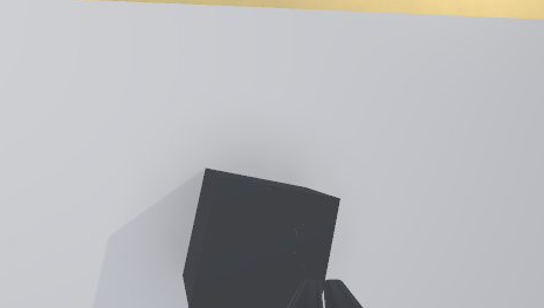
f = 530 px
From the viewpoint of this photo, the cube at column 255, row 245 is 21.8 centimetres away.
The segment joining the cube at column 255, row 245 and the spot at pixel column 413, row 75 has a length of 13.6 centimetres.
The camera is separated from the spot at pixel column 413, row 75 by 28.7 centimetres.
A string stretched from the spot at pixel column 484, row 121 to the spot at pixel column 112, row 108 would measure 20.2 centimetres.
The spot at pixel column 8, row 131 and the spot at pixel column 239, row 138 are 10.6 centimetres apart.
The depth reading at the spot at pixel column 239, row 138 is 26.8 centimetres.
